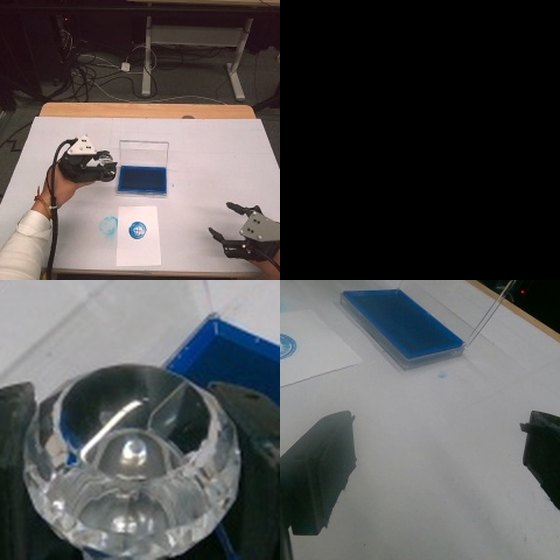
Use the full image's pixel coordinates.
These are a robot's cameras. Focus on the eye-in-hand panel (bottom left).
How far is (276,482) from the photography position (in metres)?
0.083

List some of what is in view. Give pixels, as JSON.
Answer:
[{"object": "clear faceted knob", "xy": [130, 459]}]

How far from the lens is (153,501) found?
8.6 cm

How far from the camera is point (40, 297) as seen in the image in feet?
0.624

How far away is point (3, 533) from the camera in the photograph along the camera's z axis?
0.081 metres

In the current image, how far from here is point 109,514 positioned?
8.5cm

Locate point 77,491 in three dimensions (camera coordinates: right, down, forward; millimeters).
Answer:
(-11, 13, 87)

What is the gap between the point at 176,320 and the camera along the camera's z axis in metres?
0.277

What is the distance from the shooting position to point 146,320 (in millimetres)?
257

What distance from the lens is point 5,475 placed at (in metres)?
0.080
